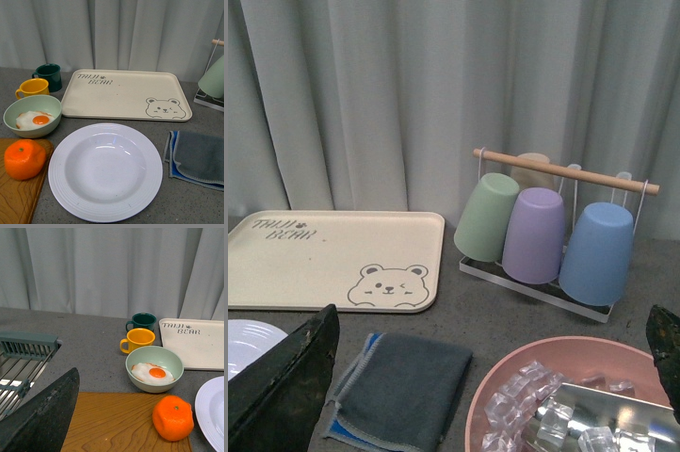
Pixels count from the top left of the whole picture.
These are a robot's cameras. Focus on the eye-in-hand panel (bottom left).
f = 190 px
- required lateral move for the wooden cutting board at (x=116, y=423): left
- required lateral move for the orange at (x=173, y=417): right
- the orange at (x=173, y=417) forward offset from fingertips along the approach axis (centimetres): 13
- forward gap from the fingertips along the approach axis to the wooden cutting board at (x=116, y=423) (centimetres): 15
